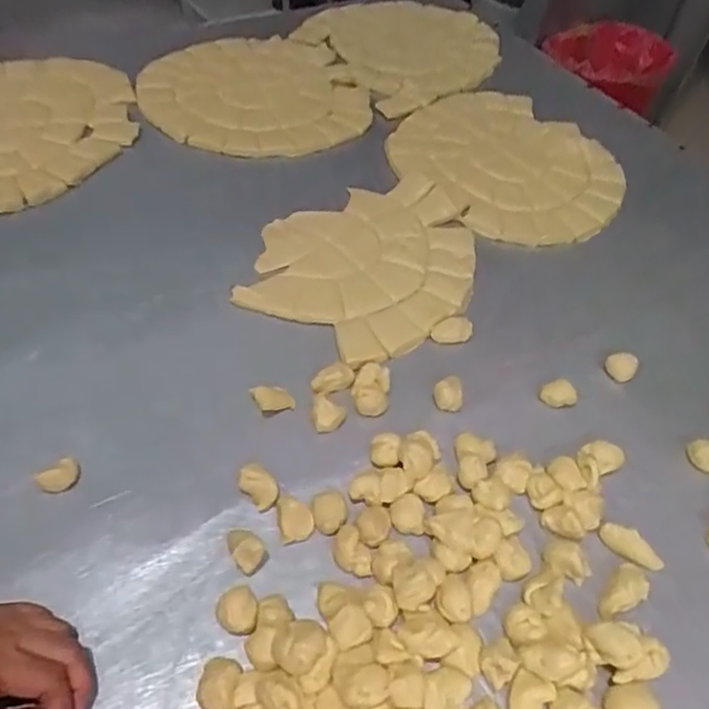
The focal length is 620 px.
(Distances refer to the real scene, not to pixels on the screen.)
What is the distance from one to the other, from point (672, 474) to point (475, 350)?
8.36 inches

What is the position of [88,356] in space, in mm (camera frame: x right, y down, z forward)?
(-257, 2, 603)

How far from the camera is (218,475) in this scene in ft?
1.718

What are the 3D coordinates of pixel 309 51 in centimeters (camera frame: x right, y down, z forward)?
(-7.5, -49.8, 102.2)

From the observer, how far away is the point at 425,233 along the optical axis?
73.8cm

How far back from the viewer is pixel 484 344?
0.632 meters

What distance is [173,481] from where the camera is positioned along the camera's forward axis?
52.1 cm

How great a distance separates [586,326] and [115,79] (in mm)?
752

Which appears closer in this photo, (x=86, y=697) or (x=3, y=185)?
(x=86, y=697)

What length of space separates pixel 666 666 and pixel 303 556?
278 millimetres

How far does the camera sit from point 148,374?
59.1cm

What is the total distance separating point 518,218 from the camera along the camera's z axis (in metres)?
0.770

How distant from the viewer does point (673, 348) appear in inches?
26.04

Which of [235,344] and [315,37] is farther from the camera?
[315,37]

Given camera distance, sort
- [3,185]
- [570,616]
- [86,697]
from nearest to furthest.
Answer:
[86,697] → [570,616] → [3,185]

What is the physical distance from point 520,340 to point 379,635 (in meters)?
0.327

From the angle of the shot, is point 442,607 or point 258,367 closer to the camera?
point 442,607

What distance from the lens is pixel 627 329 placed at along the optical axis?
67.2 cm

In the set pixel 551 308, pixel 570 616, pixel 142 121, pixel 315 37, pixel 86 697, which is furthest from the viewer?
pixel 315 37

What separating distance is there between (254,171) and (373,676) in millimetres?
631

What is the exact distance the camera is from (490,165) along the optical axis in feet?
2.734

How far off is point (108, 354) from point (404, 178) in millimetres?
431

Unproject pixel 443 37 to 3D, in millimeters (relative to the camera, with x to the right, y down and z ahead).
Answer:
(148, -530, 1039)
